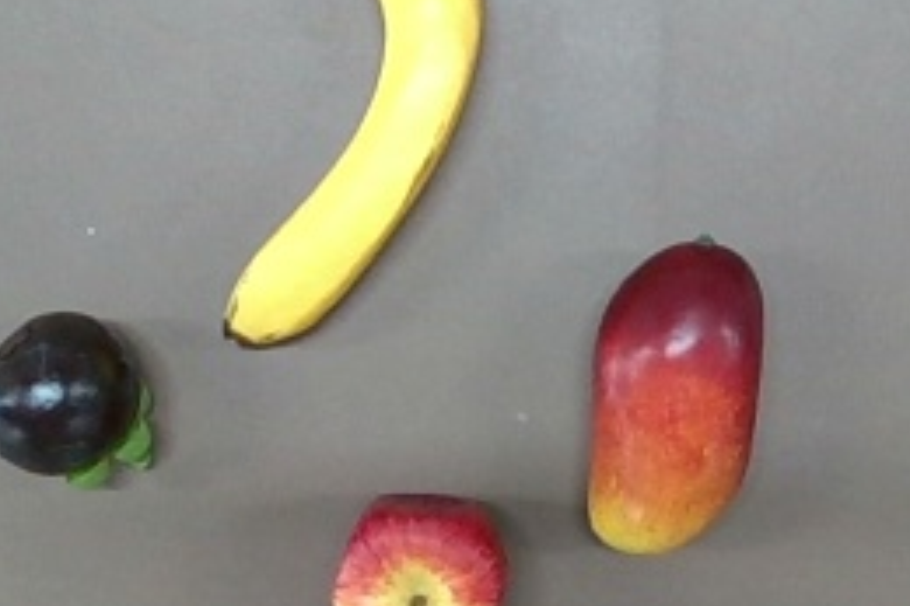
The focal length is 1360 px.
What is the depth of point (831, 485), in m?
0.552
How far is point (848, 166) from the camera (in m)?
0.538
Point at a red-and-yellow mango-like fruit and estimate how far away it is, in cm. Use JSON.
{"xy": [684, 320], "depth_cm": 49.3}
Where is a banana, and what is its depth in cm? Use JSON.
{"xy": [344, 225], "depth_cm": 51.1}
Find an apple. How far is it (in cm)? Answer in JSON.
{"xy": [421, 583], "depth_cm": 49.5}
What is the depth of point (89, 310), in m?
0.550
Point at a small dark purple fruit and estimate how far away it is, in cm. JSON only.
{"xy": [64, 401], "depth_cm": 50.0}
